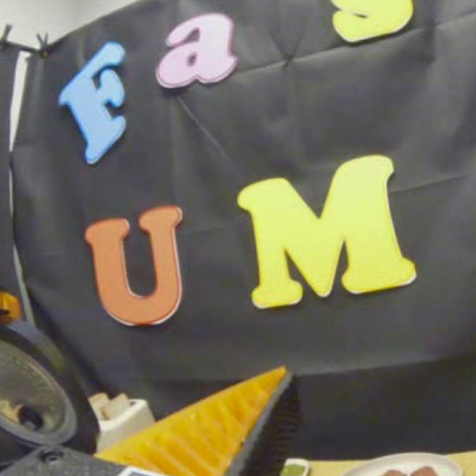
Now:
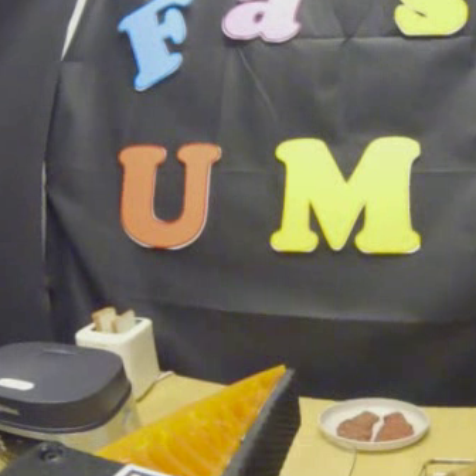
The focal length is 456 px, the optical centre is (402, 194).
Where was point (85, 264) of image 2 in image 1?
[78, 353]
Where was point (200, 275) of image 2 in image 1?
[191, 347]
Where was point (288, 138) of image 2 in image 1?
[248, 182]
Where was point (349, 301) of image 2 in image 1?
[352, 349]
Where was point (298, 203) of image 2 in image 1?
[272, 251]
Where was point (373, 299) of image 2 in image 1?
[378, 343]
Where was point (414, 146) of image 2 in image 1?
[385, 163]
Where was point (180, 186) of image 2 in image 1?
[149, 256]
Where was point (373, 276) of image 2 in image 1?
[372, 317]
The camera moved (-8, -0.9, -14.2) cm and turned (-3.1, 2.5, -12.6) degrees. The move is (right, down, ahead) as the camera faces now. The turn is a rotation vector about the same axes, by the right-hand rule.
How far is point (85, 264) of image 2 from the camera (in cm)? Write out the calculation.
Same point in image 1: (78, 353)
Lens distortion: too large to triangulate
Depth ~ 98.1 cm
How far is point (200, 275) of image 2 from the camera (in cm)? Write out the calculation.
Same point in image 1: (191, 347)
Lens distortion: too large to triangulate
Depth ~ 101.9 cm
